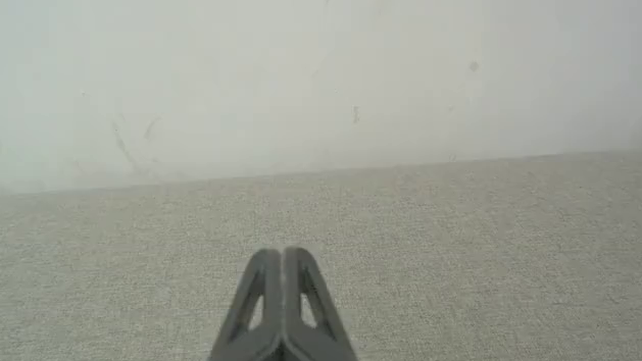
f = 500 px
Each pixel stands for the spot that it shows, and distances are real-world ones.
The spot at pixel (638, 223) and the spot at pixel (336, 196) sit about 21.2 centimeters from each other.
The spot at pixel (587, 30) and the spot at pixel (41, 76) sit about 56.9 centimeters from each other.
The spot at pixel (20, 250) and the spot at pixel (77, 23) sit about 24.2 centimeters from each other.
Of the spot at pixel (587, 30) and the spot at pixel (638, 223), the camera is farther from the spot at pixel (587, 30).
